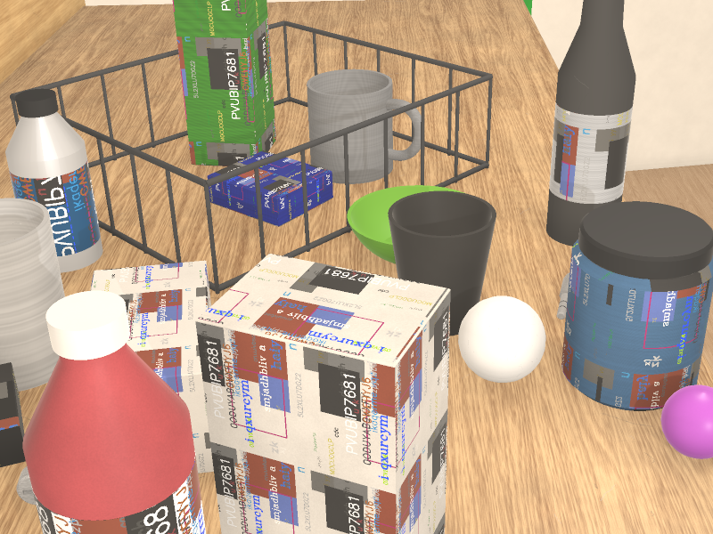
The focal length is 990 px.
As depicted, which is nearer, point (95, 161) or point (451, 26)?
point (95, 161)

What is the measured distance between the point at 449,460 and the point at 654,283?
159mm

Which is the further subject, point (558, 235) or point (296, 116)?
point (296, 116)

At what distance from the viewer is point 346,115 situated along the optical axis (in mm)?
907

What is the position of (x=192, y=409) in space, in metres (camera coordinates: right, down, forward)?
(-0.093, 0.081, 0.557)

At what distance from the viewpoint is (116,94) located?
3.902ft

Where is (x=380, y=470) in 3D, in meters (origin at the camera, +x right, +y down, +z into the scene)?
(0.010, 0.088, 0.428)

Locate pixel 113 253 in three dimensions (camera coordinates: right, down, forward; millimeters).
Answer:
(-204, -12, 828)

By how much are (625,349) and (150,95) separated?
0.761 m

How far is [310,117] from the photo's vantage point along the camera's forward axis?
935 millimetres

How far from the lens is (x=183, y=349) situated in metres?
0.567

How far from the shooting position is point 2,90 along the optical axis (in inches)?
47.85

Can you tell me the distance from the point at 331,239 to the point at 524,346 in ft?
0.857

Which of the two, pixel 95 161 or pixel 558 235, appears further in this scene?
pixel 95 161

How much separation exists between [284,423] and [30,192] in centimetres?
41.5

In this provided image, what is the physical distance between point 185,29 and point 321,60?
1.275ft

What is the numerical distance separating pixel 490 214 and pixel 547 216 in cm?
16.4

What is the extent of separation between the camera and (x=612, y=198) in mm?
799

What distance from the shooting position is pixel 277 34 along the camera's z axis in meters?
1.406

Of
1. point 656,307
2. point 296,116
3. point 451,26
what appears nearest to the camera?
point 656,307

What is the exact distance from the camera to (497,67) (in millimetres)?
1246

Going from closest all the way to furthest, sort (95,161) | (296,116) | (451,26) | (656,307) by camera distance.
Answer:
(656,307), (95,161), (296,116), (451,26)

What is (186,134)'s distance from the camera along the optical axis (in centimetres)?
105.9
